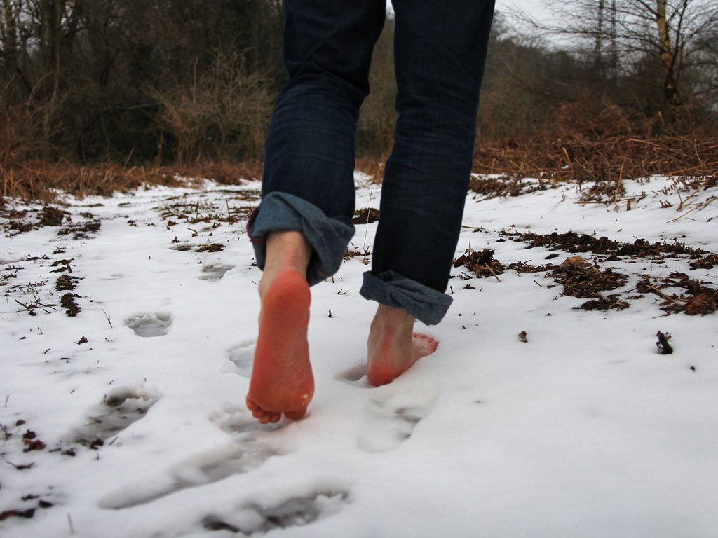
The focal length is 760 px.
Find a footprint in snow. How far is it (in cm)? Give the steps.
Location: (200, 464)
Opposite edges: (99, 506), (275, 426)
Size in pixels = √((275 - 99)² + (506 - 426)²) = 193 px
Real size ≈ 29.4 cm
Distance = focal length · real size / size in pixels = 760 · 29.4 / 193 = 115.8 cm
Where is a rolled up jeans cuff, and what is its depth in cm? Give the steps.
Location: (308, 227)
Opposite edges: (255, 209), (344, 254)
Size in pixels = √((344 - 255)² + (254 - 209)²) = 100 px
Real size ≈ 16.4 cm
Distance = focal length · real size / size in pixels = 760 · 16.4 / 100 = 124.6 cm
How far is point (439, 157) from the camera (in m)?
1.345
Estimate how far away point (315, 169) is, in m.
1.279
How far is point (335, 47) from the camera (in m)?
1.346
